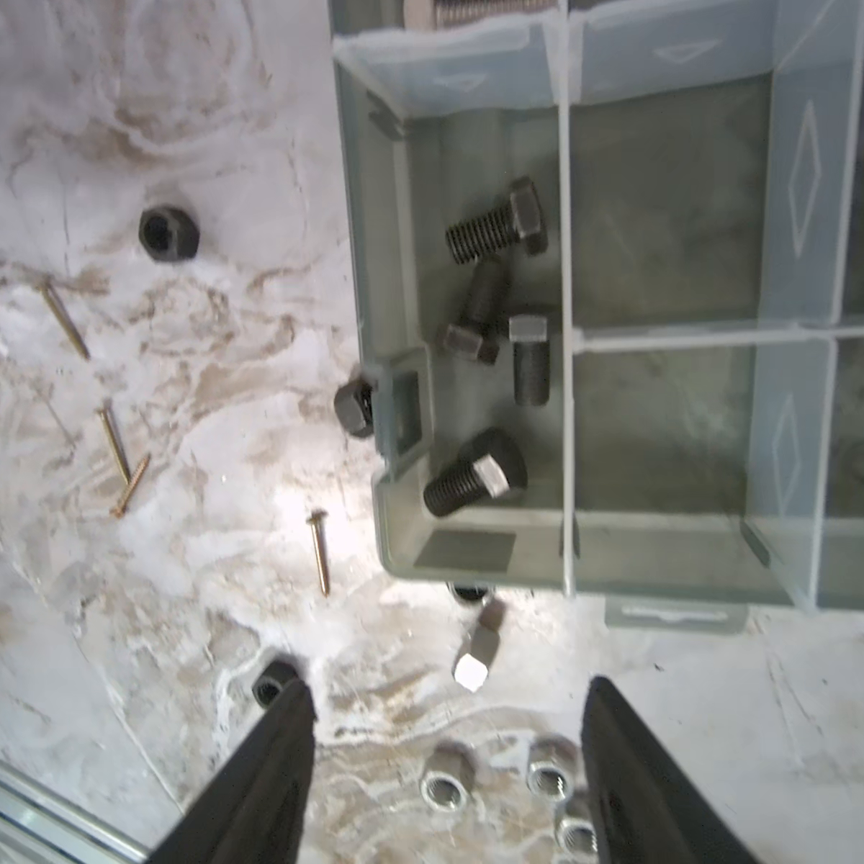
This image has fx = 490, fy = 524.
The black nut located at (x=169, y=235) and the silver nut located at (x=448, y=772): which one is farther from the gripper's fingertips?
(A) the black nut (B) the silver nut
(A)
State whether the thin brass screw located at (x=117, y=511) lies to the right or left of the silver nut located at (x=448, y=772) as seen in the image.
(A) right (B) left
(B)
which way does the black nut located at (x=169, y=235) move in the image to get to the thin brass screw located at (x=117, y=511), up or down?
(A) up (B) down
(B)
